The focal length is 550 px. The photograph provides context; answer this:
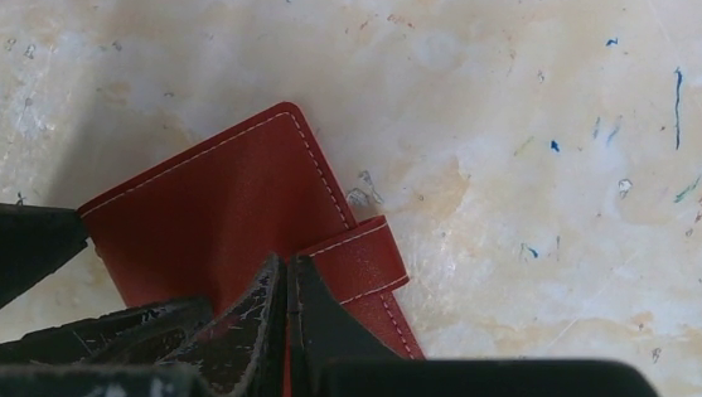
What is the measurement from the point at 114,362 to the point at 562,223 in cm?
13.9

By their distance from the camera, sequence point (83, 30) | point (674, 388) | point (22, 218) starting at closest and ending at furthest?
point (22, 218), point (83, 30), point (674, 388)

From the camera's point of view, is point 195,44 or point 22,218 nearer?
point 22,218

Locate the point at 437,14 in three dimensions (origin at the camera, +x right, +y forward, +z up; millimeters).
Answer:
(26, 169, 57)

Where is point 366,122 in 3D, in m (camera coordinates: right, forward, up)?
(0.004, 0.172, 0.024)

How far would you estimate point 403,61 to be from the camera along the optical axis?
0.170m

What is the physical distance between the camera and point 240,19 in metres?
0.166

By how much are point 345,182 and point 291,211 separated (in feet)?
0.078

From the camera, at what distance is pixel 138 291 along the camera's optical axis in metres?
0.162

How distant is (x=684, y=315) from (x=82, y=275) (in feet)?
0.649

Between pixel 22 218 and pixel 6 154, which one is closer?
pixel 22 218

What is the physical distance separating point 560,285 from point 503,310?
0.78 inches

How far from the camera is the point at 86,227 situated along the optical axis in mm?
161

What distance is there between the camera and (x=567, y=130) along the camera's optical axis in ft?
0.576

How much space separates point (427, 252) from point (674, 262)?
7.9 cm

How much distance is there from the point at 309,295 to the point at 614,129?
12.0cm

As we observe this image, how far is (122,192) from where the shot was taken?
158 millimetres

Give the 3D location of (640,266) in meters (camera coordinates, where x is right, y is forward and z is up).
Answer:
(0.093, 0.183, -0.022)

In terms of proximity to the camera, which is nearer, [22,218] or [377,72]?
[22,218]

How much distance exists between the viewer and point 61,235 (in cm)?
15.6

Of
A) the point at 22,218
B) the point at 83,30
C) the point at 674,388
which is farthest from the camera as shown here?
the point at 674,388

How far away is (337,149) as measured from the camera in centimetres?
17.3

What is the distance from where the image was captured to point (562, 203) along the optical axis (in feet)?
0.586
